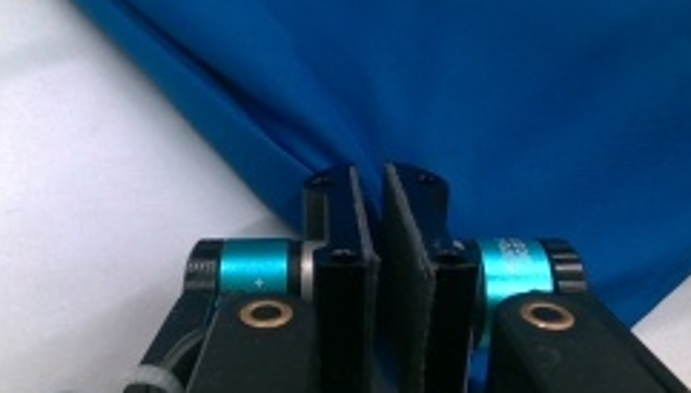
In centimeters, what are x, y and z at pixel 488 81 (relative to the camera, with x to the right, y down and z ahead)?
(3.3, -2.7, 14.8)

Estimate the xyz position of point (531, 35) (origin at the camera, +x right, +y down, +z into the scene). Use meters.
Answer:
(0.047, -0.041, 0.162)

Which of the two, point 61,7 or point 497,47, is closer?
point 61,7

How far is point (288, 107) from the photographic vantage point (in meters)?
0.117

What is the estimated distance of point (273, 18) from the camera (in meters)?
0.130

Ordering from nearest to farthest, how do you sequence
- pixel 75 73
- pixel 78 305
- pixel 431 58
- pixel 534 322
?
pixel 534 322, pixel 78 305, pixel 75 73, pixel 431 58

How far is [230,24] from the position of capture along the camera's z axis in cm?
12.2

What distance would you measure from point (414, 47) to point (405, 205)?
0.204ft

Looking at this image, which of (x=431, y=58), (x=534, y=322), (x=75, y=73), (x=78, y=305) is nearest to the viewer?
(x=534, y=322)

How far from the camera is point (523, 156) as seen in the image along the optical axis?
139 millimetres

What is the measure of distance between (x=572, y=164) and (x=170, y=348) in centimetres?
10.3

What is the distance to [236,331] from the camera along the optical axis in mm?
69

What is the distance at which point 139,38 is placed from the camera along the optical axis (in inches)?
4.52

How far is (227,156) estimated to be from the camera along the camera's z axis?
0.111 meters

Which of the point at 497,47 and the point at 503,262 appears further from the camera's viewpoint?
the point at 497,47

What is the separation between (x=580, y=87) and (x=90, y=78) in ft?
0.379

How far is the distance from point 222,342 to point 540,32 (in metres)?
0.129

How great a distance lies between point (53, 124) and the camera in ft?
0.380

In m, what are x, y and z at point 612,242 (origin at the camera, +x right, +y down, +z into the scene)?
(0.056, 0.010, 0.134)

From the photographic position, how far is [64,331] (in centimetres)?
9.8

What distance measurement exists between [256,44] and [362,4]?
0.117 ft

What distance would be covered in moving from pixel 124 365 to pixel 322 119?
0.185 ft
